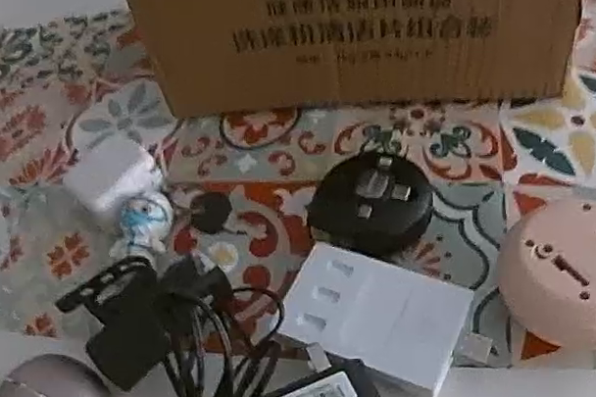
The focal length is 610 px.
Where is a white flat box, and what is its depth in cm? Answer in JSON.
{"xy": [386, 318], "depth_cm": 24.9}
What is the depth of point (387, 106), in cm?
34.0
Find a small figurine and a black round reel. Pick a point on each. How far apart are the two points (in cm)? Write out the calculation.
Small figurine: at (143, 224), depth ≈ 28.3 cm
Black round reel: at (372, 202), depth ≈ 27.0 cm
Gap across the image ≈ 11.2 cm
Depth gap = 28.3 − 27.0 = 1.3 cm
Distance = √(gap across the image² + depth gap²) = √(11.2² + 1.3²) = 11.3 cm
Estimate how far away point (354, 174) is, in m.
0.280
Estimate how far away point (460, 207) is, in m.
0.296
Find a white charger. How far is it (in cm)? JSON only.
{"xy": [112, 180], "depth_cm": 29.3}
